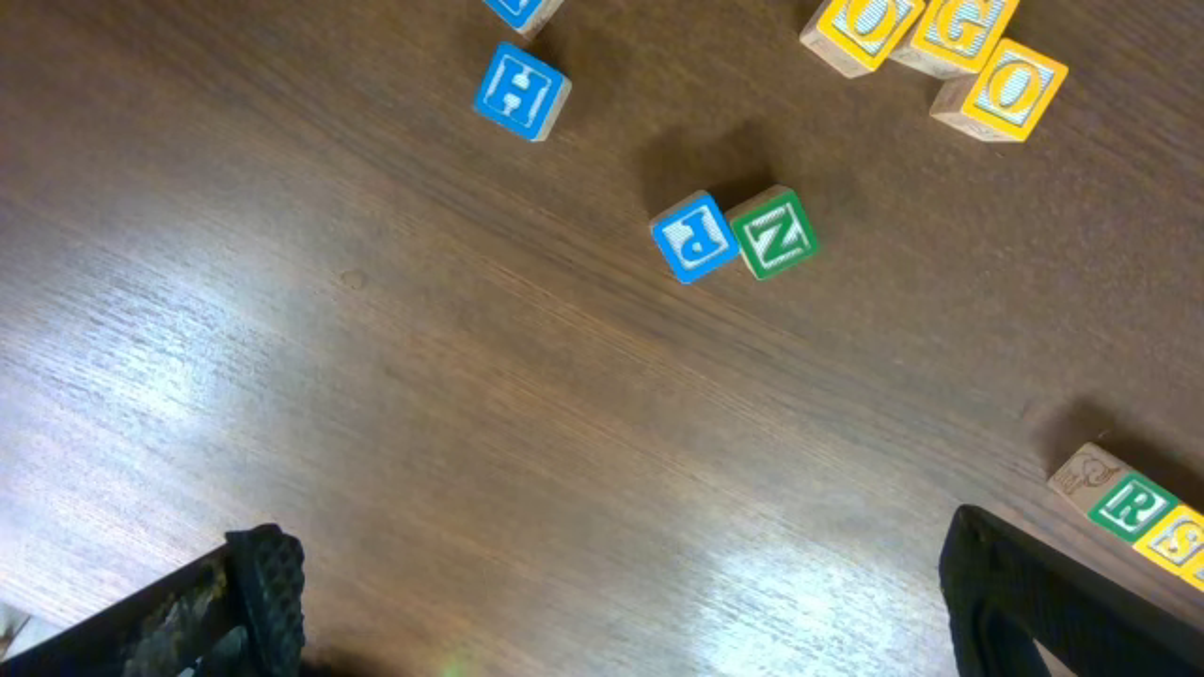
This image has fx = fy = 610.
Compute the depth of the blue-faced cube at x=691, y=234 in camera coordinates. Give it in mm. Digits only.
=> 268
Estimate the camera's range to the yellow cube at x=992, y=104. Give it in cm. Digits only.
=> 24.1
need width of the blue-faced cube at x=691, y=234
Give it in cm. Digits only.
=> 3.0
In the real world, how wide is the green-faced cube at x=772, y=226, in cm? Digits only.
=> 3.0
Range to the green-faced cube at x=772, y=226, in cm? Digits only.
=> 26.4
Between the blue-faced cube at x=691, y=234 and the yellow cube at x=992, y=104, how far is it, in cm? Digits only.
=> 12.9
